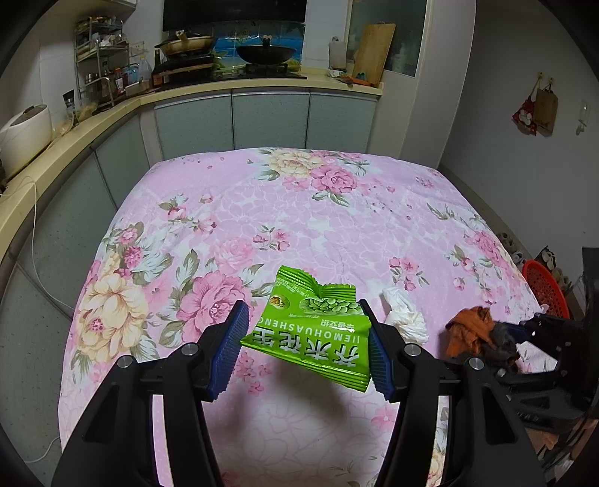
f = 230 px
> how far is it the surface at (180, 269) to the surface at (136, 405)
7.7 inches
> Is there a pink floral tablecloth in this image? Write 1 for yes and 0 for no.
1
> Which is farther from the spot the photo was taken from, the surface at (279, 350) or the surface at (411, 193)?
The surface at (411, 193)
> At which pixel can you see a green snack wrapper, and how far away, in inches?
(310, 330), 3.7 inches
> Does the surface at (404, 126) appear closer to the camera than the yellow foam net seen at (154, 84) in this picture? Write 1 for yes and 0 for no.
Yellow foam net not found
